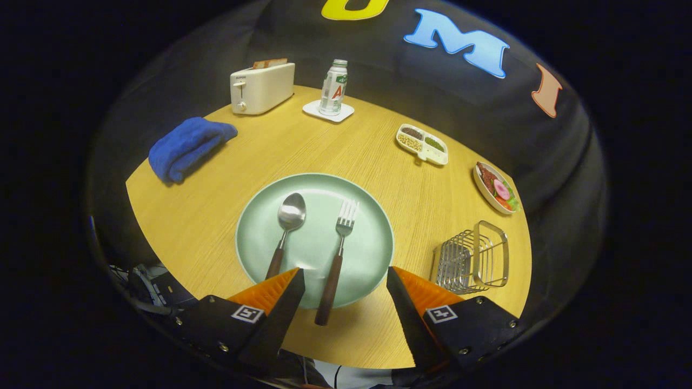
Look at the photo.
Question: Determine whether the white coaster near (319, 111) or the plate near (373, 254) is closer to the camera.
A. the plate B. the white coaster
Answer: A. the plate

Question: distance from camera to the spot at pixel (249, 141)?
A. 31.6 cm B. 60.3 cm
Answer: A. 31.6 cm

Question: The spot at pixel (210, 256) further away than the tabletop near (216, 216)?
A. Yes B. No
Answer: B. No

